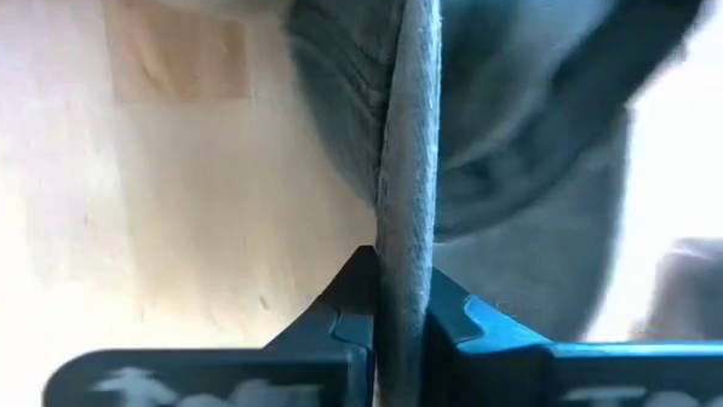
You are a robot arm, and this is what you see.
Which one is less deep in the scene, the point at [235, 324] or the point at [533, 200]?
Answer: point at [235, 324]
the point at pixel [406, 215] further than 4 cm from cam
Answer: Yes
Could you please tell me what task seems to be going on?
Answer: Handling a piece of fabric
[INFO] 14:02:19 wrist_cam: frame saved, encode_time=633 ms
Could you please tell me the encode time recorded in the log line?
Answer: The recorded encode time is 633 ms.
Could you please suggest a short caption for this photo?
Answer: Gripper holding grey-blue fabric
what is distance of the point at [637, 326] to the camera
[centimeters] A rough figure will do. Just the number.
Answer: 21
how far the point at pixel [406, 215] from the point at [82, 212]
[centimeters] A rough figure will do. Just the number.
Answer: 12
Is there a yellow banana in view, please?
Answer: No, there is no banana in view.
